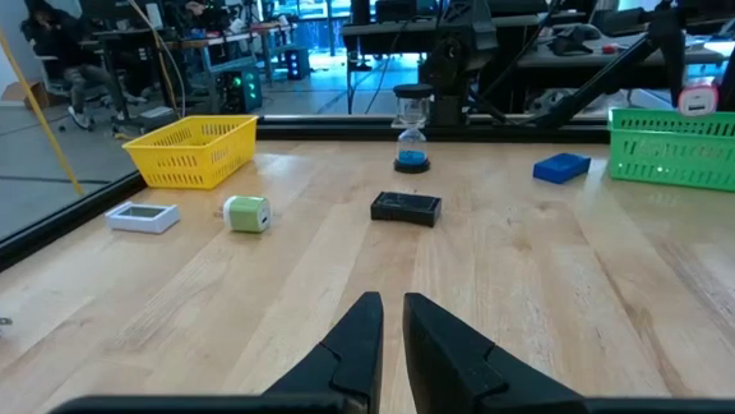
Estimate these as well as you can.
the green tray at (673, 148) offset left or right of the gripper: Right by 12.3 inches
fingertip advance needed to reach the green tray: 12.7 inches
